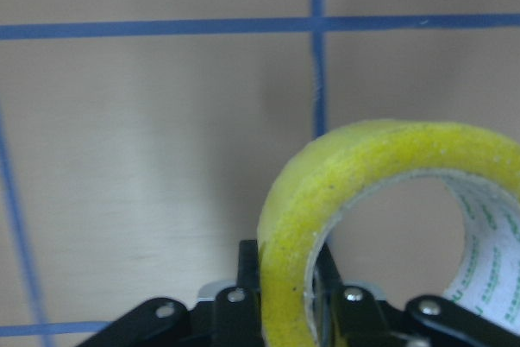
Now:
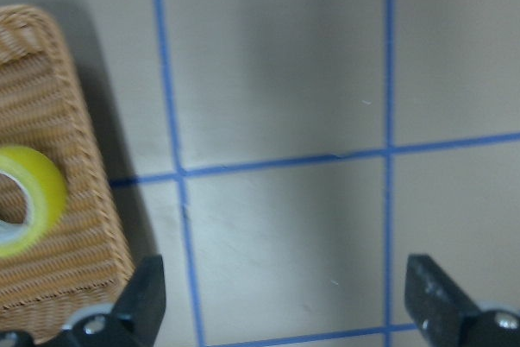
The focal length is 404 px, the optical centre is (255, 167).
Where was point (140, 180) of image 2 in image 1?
out of view
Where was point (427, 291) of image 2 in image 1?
on the gripper
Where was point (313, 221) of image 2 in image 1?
out of view
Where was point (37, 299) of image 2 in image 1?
out of view
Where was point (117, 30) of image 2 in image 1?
out of view
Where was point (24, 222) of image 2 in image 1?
out of view
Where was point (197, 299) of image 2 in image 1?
out of view
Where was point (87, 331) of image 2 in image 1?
on the gripper
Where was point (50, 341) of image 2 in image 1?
on the gripper
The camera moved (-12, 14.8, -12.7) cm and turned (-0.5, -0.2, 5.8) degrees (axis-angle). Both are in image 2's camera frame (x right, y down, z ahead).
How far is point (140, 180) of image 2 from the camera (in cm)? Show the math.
In image 1: out of view, so can't triangulate
Depth ~ 46.1 cm
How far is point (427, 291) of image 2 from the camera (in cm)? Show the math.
In image 1: it moves with the camera, so can't triangulate
Depth ~ 12.7 cm
